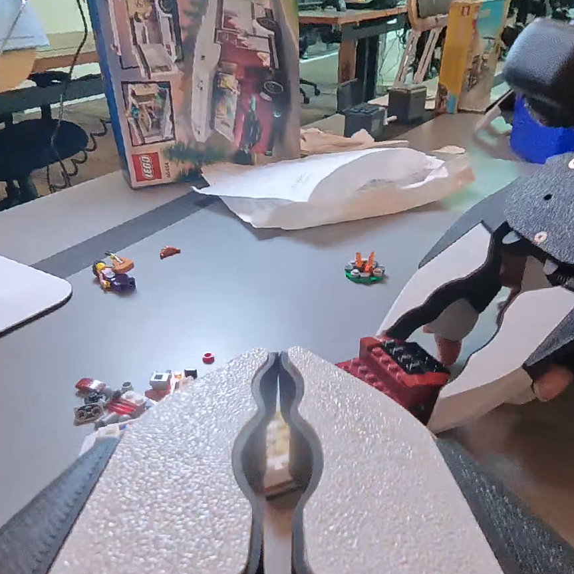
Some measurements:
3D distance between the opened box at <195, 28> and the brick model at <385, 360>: 0.49 metres.
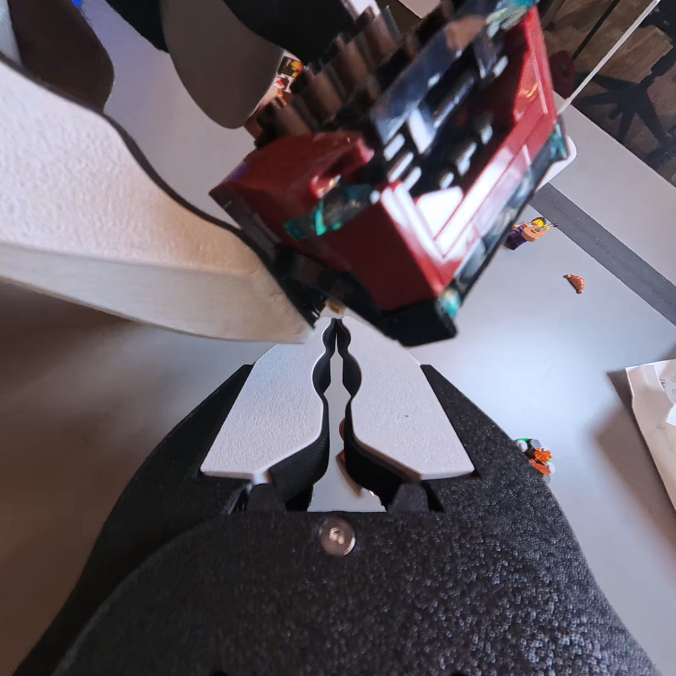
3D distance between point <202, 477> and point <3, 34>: 0.11 metres.
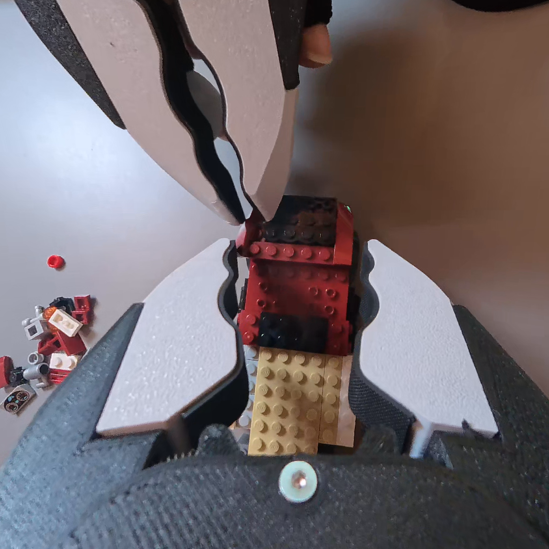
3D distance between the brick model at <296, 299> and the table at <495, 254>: 0.11 metres.
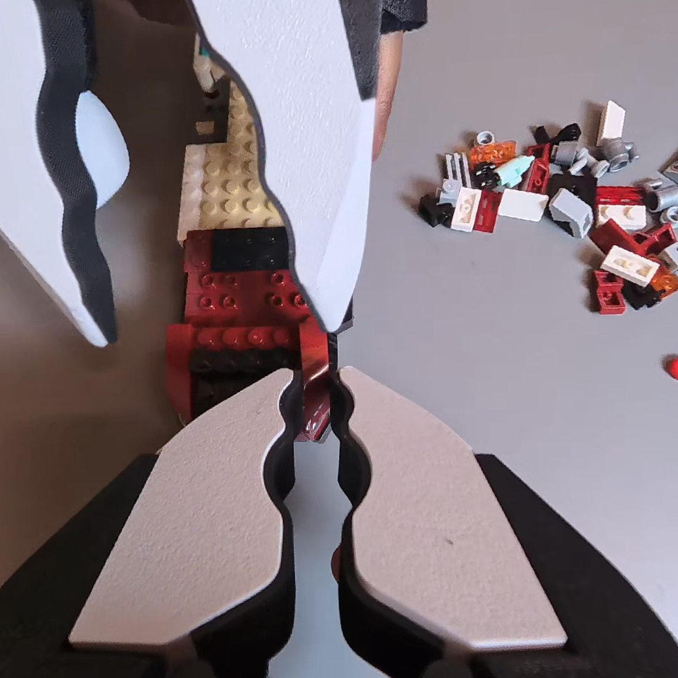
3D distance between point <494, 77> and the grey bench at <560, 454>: 0.16 metres.
